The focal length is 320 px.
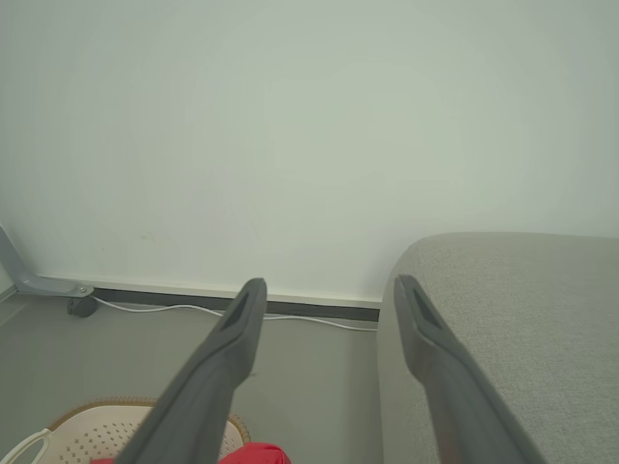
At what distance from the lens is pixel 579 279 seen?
35.8cm

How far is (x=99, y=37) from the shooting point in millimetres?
592

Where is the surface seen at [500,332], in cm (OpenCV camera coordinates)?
(19.3, 10.2, 30.3)

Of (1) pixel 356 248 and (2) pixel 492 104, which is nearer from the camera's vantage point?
(2) pixel 492 104

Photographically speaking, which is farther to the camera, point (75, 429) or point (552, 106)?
point (552, 106)

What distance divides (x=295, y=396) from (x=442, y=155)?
0.56m

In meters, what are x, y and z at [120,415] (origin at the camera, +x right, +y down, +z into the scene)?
(-0.288, 0.280, 0.471)

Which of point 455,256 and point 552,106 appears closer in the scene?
point 455,256

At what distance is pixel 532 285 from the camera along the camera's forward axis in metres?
0.36

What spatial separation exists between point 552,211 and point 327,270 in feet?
1.63

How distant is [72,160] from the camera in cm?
71.8

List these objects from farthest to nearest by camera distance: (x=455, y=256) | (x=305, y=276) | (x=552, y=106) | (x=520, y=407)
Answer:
(x=305, y=276)
(x=552, y=106)
(x=455, y=256)
(x=520, y=407)

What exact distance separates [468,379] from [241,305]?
0.209 ft

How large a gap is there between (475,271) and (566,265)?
4.65 inches

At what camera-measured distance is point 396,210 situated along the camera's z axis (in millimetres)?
676

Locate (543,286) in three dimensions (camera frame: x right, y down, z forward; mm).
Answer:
(274, 63, 353)

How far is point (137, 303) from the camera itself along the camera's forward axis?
898 millimetres

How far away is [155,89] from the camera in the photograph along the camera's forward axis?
623 millimetres

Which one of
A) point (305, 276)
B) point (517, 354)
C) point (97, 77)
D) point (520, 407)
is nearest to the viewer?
point (520, 407)

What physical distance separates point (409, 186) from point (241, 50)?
0.39 metres

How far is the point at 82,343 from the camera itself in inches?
30.39

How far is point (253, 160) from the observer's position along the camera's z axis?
0.67 m

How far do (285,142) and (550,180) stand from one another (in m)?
0.52
